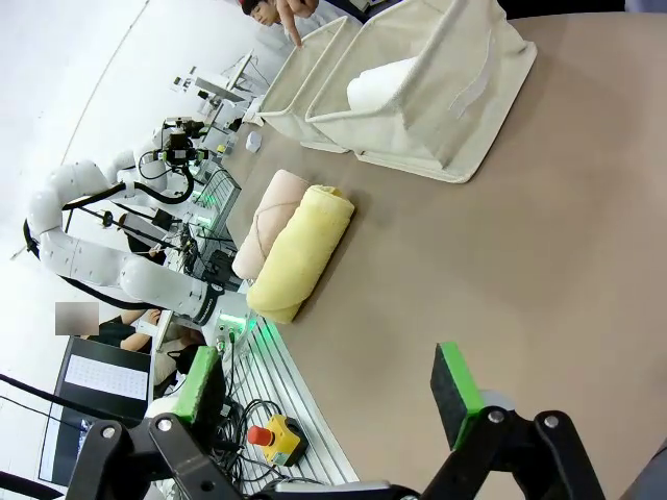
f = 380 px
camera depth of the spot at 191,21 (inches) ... 147.2
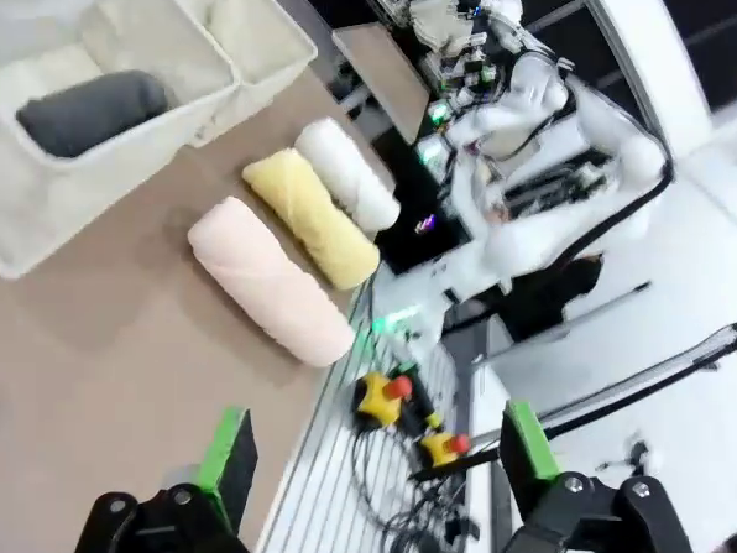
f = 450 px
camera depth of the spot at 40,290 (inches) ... 11.5
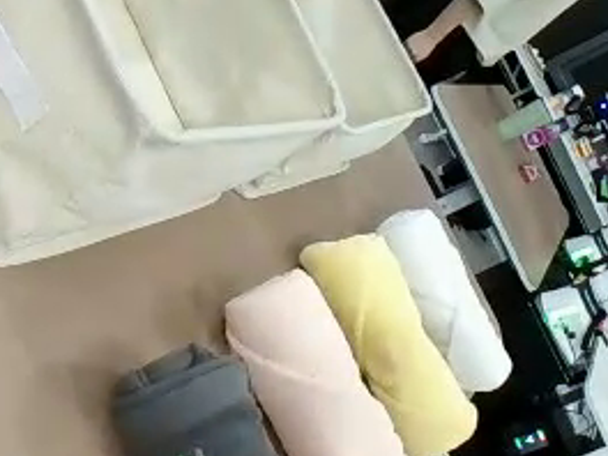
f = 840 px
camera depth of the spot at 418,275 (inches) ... 34.7
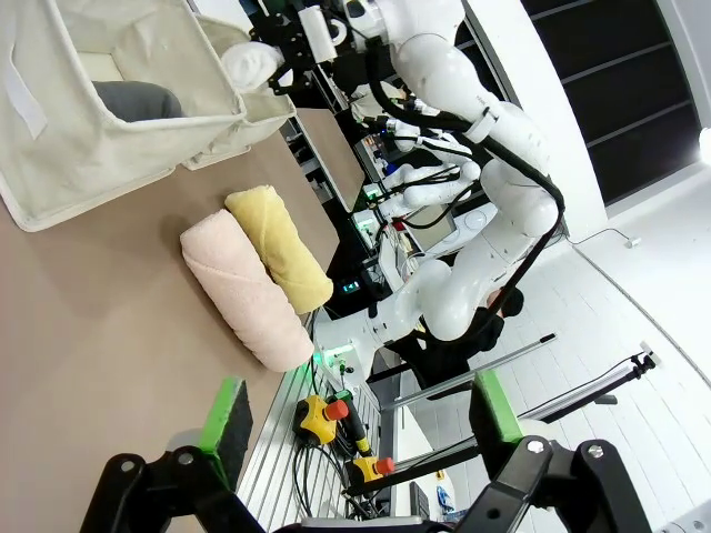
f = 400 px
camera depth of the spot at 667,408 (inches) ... 80.2
